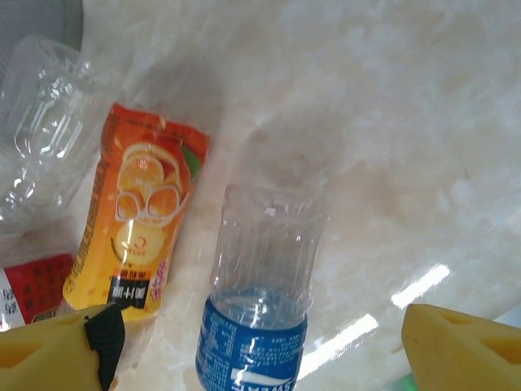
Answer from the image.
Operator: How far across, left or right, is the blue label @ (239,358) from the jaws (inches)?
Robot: 0.4 in to the left
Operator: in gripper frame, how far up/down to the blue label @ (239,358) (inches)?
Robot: 2.9 in down
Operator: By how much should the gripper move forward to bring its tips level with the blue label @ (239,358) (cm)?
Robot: 4.4 cm
